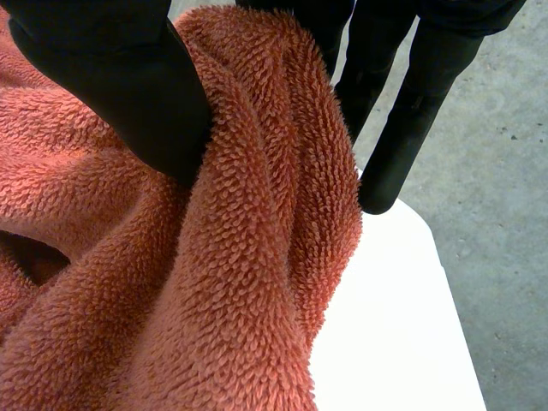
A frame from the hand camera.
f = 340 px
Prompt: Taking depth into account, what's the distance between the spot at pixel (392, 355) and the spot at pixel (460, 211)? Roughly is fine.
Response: about 47 centimeters

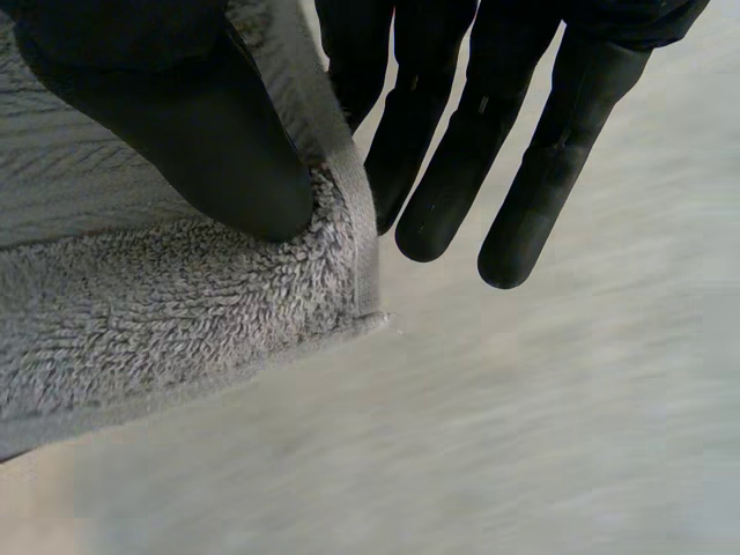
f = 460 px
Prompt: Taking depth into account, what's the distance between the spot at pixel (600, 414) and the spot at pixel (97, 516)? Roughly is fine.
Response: about 70 centimeters

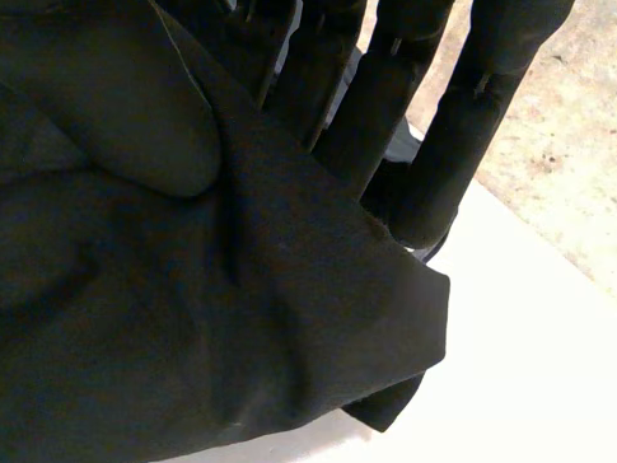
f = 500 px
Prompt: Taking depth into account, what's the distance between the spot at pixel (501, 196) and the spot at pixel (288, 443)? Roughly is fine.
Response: about 55 centimeters

